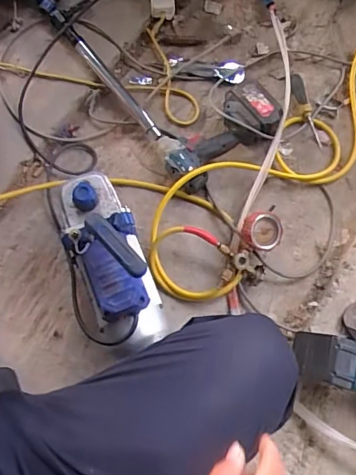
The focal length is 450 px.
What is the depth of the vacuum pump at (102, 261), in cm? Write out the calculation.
Opposite edges: (76, 177), (146, 345)
Actual span ≈ 31.2 cm
Span in pixels = √((146 − 76)² + (345 − 177)²) = 182 px
Distance from the camera = focal length × actual span / span in pixels = 450 × 31.2 / 182 = 77.1 cm
